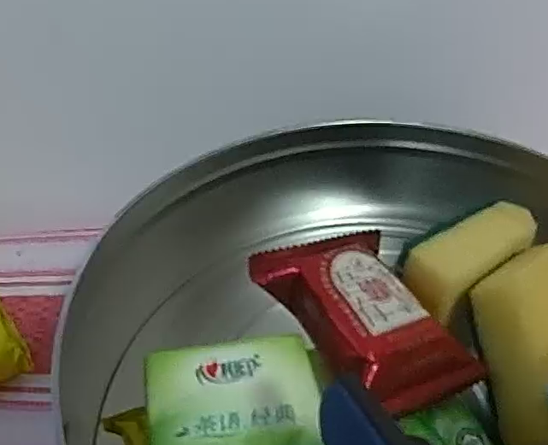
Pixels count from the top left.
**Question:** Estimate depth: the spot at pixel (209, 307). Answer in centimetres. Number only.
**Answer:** 22.4

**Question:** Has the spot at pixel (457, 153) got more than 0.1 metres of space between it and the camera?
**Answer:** yes

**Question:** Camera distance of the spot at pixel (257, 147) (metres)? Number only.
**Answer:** 0.238

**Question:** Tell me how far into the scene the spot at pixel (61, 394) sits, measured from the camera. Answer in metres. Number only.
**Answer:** 0.126

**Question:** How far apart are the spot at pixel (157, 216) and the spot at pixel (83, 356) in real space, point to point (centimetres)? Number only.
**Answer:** 7.0

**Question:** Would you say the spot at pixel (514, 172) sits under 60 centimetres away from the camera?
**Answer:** yes

